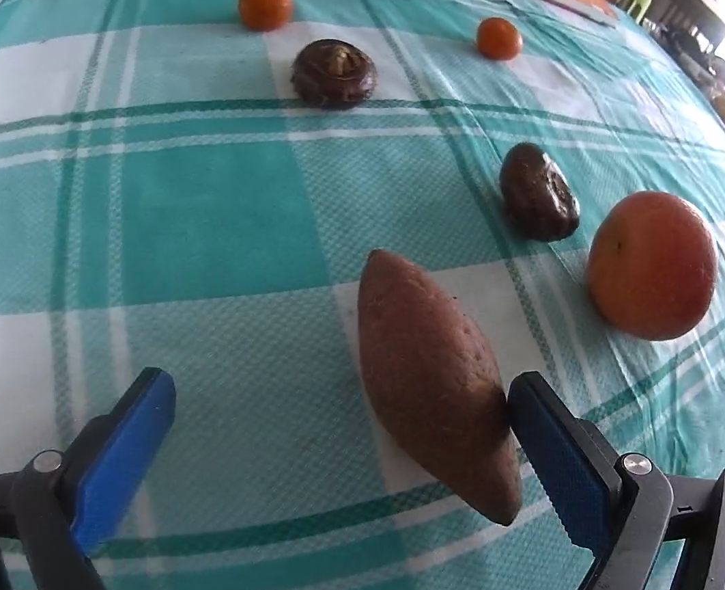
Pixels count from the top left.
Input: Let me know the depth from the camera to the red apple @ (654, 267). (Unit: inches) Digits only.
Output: 5.7
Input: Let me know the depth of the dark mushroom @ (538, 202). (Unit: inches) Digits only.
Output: 6.7
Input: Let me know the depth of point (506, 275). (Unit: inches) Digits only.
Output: 7.0
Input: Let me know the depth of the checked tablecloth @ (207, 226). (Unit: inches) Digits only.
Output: 5.8
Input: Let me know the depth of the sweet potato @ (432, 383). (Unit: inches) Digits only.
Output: 4.3
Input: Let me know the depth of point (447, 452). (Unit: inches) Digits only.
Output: 4.2
